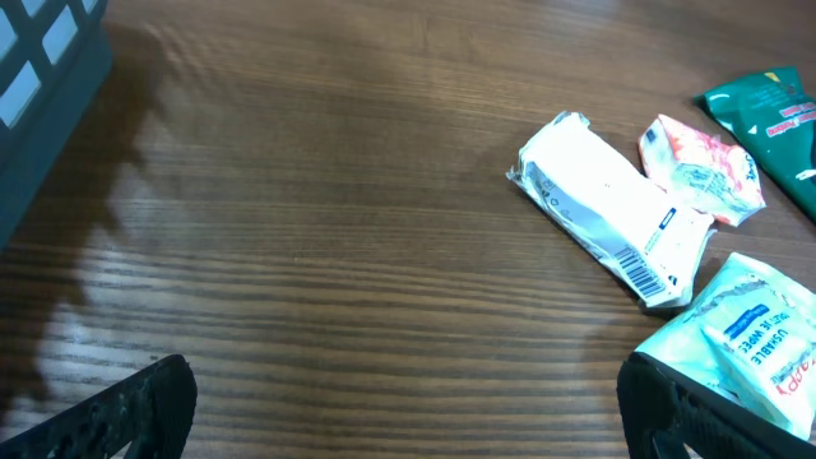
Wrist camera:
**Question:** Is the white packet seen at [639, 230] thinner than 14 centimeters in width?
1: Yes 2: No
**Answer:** 1

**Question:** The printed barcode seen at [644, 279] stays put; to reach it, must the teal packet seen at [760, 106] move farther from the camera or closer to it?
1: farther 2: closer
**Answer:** 2

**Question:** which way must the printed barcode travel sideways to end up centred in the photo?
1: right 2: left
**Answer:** 2

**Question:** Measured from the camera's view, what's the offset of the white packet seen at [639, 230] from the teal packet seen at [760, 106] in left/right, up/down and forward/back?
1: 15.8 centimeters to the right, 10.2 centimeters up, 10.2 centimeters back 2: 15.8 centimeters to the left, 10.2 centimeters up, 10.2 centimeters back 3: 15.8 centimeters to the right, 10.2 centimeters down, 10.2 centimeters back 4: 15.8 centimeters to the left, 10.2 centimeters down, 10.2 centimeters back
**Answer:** 4

